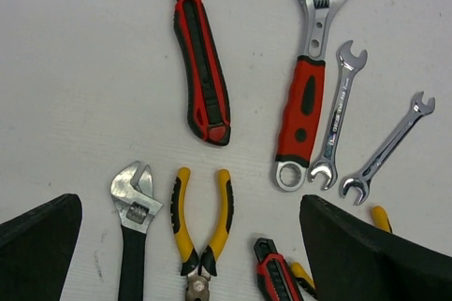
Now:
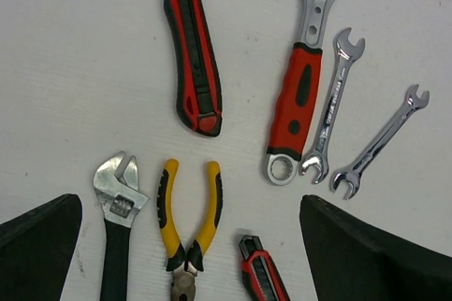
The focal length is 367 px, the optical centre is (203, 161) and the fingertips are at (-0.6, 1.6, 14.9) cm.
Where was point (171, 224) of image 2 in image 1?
[184, 229]
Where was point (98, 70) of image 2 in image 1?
[115, 87]
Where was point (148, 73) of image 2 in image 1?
[160, 88]
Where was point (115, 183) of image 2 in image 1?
[131, 191]
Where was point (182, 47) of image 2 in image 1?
[192, 63]
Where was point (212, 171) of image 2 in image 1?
[223, 178]
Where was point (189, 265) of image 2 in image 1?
[202, 269]
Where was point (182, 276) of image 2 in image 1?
[196, 280]
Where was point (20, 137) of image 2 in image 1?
[44, 150]
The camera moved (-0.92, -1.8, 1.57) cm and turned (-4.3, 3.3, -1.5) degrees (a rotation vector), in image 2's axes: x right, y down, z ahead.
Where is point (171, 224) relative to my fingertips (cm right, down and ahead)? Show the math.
In image 1: (184, 229)
Lens distortion: small
Without the rotation = (184, 229) rotated by (4.3, -3.3, 1.5) degrees = (162, 200)
Parallax in y = 200 - 224 = -24 px
Pixels from centre = 200 - 161 = 39 px
Depth = (focal length * move down - pixels from centre * move ahead) / parallax = (367 * (-1.8) - 39 * 1.57) / (-24) = (-660.6 - 61.23) / (-24) = -721.83 / (-24) = 30.1 cm
Right of the camera = (x - centre x) * depth / focal length = (171 - 203) * 30.1 / 367 = -2.6 cm
Down from the camera = (y - centre y) * depth / focal length = (224 - 161) * 30.1 / 367 = 5.2 cm
Offset = (right, down, depth) - fingertips = (-2.6, 5.2, 30.1) - (-0.6, 1.6, 14.9) = (-2.0, 3.6, 15.2) cm
Is that point where the fingertips would close? no
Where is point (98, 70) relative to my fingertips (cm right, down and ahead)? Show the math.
In image 1: (115, 87)
Lens distortion: small
Without the rotation = (115, 87) rotated by (4.3, -3.3, 1.5) degrees = (93, 54)
Parallax in y = 54 - 70 = -16 px
Pixels from centre = 54 - 161 = -107 px
Depth = (focal length * move down - pixels from centre * move ahead) / parallax = (367 * (-1.8) - (-107) * 1.57) / (-16) = (-660.6 - (-167.99)) / (-16) = -492.61 / (-16) = 30.8 cm
Right of the camera = (x - centre x) * depth / focal length = (98 - 203) * 30.8 / 367 = -8.8 cm
Down from the camera = (y - centre y) * depth / focal length = (70 - 161) * 30.8 / 367 = -7.6 cm
Offset = (right, down, depth) - fingertips = (-8.8, -7.6, 30.8) - (-0.6, 1.6, 14.9) = (-8.2, -9.2, 15.9) cm
Is that point where the fingertips would close? no
